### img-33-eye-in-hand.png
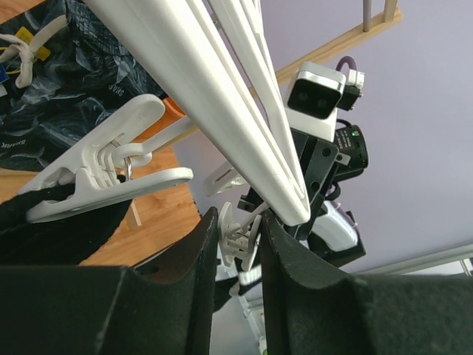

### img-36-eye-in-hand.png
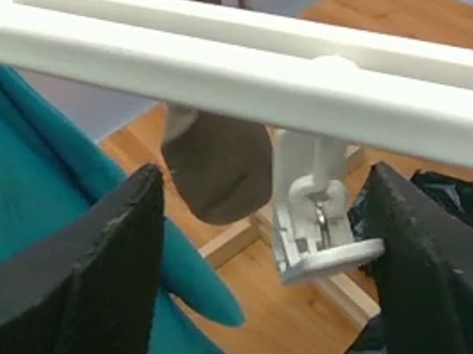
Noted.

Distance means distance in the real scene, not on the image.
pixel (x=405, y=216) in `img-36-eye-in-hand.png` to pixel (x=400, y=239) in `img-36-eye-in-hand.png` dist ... 6 mm.
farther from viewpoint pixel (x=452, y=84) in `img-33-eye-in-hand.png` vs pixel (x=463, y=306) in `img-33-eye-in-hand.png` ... Pixel (x=452, y=84) in `img-33-eye-in-hand.png`.
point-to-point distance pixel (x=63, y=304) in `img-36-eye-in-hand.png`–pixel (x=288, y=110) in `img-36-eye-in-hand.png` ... 50 mm.
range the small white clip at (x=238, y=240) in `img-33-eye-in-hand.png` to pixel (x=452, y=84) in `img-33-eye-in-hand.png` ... 736 mm.
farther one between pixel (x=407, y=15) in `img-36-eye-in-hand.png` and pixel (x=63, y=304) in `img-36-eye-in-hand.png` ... Pixel (x=407, y=15) in `img-36-eye-in-hand.png`.
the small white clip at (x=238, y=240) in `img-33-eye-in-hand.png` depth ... 150 mm.
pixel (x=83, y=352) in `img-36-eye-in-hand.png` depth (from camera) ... 83 mm.
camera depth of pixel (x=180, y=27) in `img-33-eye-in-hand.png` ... 65 mm.
